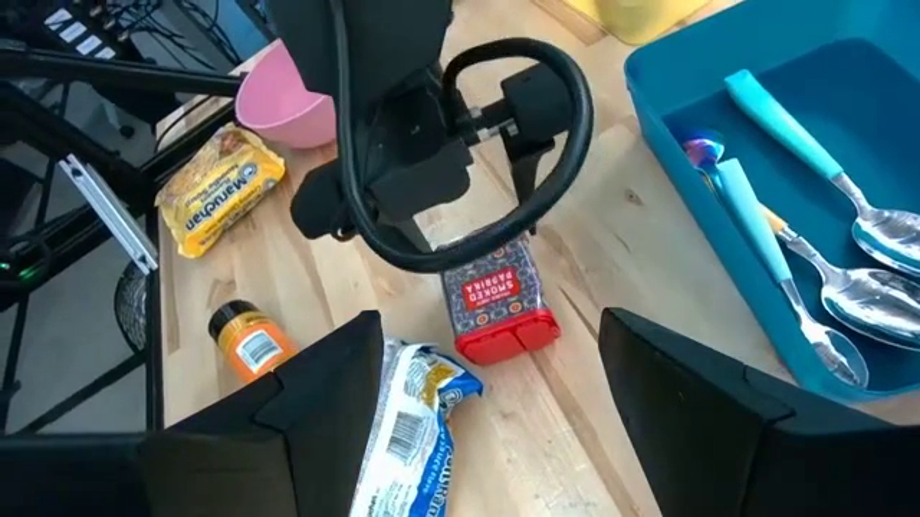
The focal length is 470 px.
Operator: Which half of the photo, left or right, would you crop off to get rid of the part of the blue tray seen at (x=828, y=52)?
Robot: right
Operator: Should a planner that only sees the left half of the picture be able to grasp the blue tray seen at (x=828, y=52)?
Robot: no
